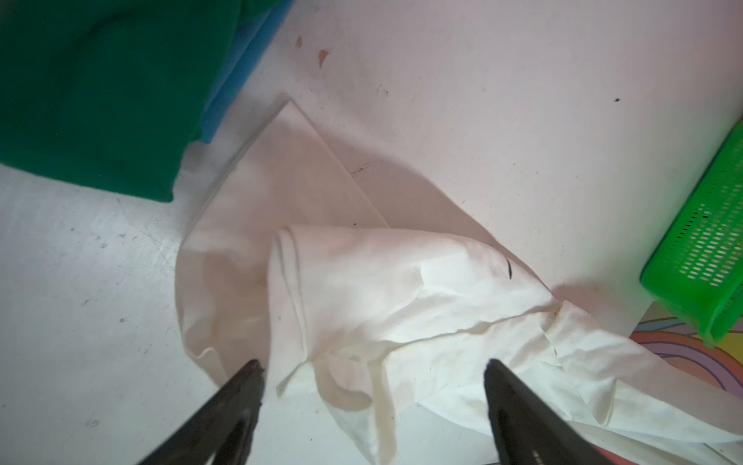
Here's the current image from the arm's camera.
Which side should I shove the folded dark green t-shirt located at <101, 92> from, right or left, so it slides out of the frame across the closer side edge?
right
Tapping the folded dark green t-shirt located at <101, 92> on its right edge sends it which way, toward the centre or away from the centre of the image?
away from the centre
